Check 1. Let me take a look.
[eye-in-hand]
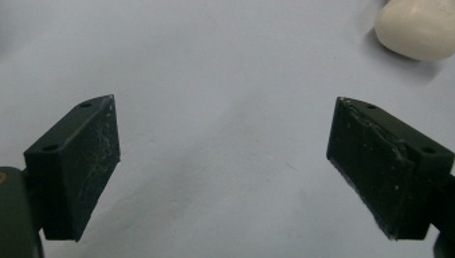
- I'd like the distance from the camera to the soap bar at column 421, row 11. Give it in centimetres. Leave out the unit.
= 18.6
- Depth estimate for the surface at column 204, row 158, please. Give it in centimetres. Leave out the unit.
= 15.0
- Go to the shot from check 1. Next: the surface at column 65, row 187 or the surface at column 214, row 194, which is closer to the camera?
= surface at column 65, row 187
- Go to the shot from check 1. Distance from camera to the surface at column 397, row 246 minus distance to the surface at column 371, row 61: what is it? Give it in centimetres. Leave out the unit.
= -5.2
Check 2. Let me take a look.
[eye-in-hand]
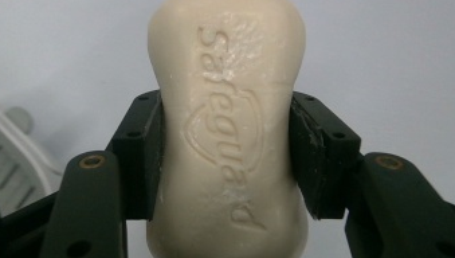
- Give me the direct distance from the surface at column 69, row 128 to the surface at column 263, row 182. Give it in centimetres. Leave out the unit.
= 17.6
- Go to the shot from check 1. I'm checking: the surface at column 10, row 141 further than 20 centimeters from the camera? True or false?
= false
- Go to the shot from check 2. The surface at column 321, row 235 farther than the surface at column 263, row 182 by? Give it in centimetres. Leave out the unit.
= 12.4
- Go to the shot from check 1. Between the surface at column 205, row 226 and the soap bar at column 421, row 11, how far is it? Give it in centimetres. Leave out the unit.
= 18.2
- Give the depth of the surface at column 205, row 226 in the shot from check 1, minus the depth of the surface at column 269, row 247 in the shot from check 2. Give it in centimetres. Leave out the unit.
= 6.0
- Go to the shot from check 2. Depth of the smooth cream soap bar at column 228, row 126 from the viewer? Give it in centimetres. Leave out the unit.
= 7.5
